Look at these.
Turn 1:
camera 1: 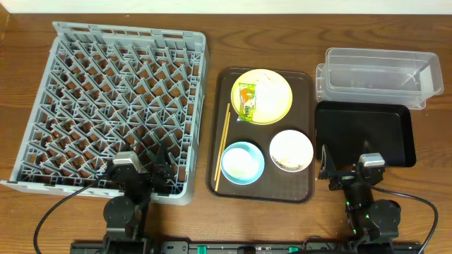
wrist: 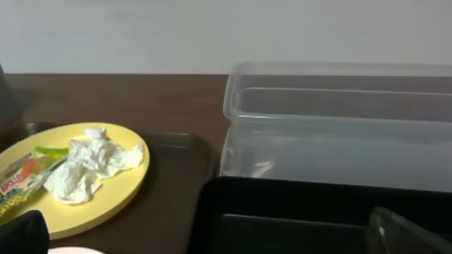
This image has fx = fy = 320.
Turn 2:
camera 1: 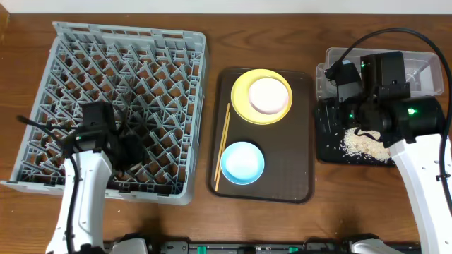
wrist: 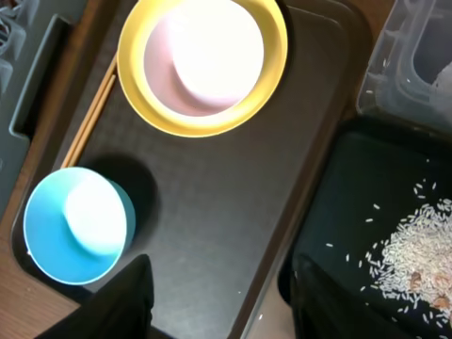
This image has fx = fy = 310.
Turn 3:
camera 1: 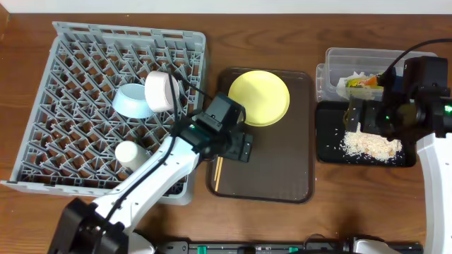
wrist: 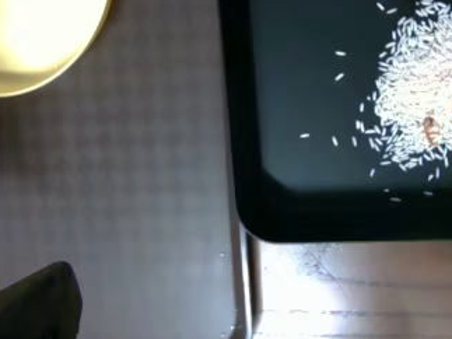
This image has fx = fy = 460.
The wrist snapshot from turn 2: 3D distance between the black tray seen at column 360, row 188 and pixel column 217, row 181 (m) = 0.146
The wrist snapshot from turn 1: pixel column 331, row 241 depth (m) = 0.295
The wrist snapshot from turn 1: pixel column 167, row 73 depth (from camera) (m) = 0.617
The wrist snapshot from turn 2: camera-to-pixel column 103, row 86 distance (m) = 0.354
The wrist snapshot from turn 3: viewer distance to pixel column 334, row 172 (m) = 0.302
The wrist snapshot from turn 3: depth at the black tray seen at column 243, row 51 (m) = 0.299
